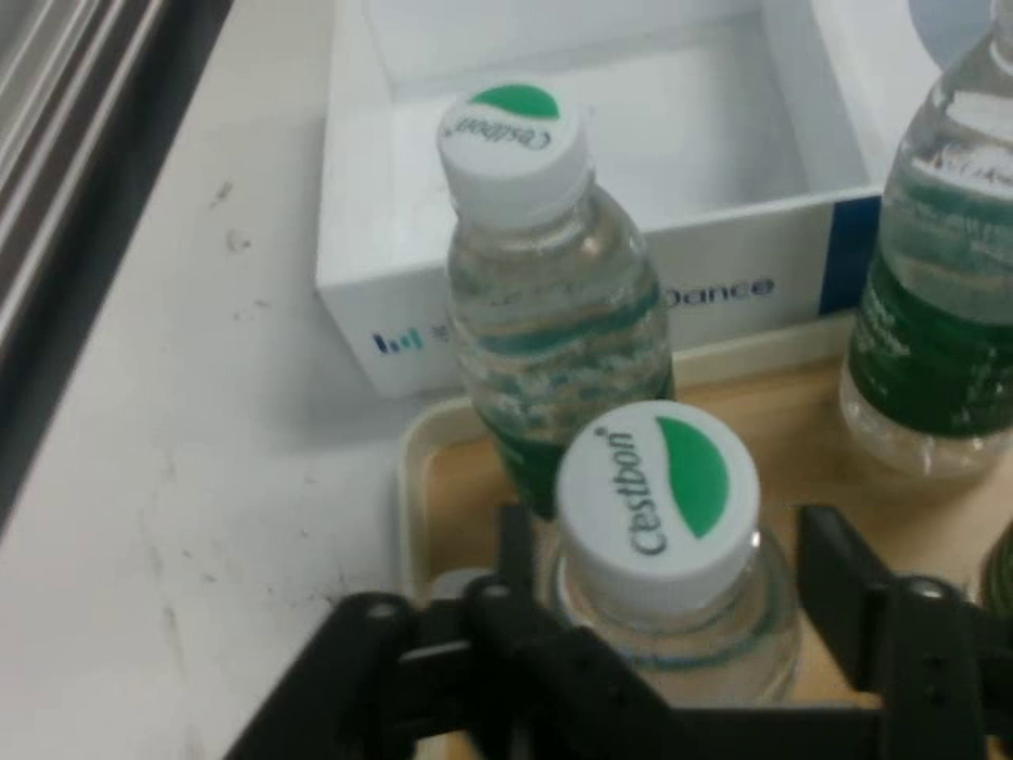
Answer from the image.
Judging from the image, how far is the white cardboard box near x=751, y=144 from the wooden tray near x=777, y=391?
I'd say 0.130 m.
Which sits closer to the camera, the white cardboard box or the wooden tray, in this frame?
It looks like the wooden tray is nearer.
